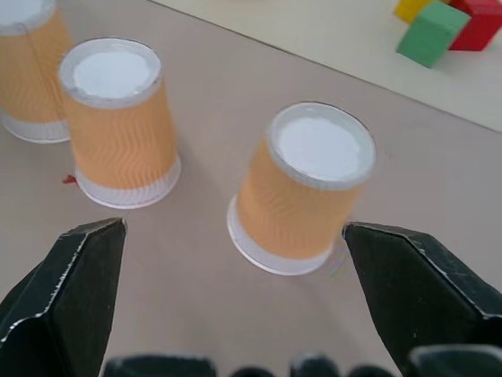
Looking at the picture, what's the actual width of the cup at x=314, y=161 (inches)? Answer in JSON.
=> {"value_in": 2.2}
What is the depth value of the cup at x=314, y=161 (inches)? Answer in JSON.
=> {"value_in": 6.6}
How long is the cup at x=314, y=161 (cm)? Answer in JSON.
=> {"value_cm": 10.3}
